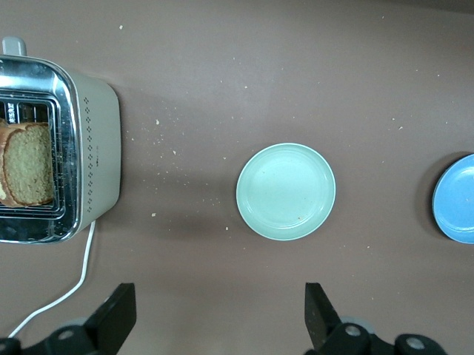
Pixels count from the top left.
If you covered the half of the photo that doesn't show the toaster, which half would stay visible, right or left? Left
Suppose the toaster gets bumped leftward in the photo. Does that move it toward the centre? No
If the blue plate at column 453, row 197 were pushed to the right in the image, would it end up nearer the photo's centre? No
